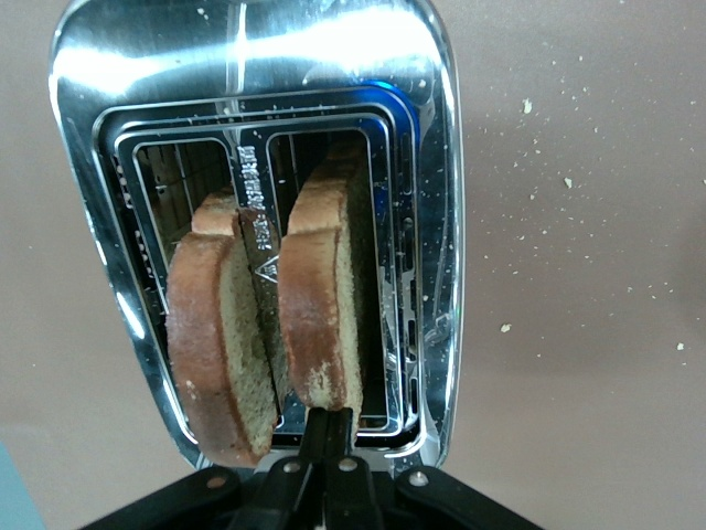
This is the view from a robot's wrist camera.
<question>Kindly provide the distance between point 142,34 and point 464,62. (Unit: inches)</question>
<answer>8.7 inches</answer>
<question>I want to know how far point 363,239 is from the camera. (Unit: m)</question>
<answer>0.171 meters</answer>
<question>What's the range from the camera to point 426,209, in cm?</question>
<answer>15.4 centimeters</answer>
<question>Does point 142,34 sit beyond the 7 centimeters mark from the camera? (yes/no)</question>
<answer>yes</answer>
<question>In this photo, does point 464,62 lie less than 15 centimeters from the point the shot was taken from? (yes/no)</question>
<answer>no</answer>
